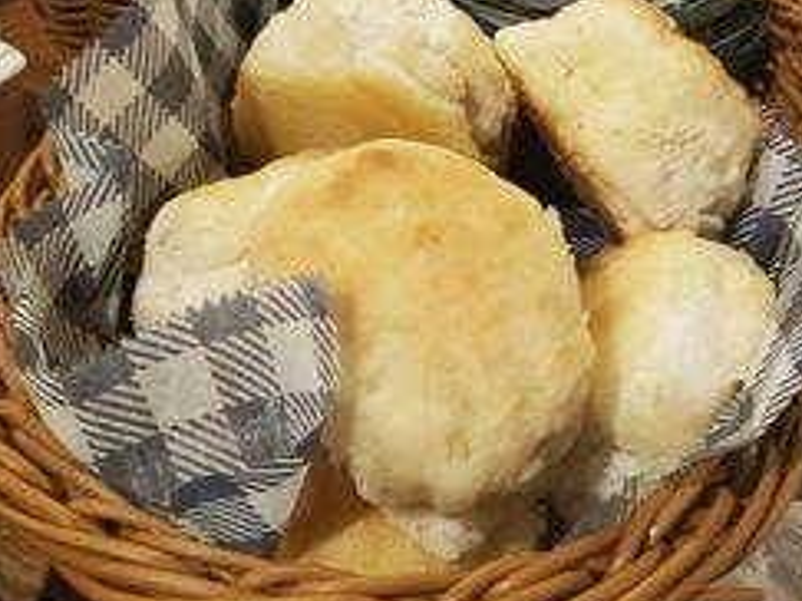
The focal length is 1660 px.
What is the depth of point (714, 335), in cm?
37.3
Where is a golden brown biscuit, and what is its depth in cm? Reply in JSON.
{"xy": [635, 113], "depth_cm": 43.0}
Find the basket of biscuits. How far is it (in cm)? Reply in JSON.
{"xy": [427, 315], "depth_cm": 35.9}
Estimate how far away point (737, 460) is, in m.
0.359
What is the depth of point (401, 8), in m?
0.445
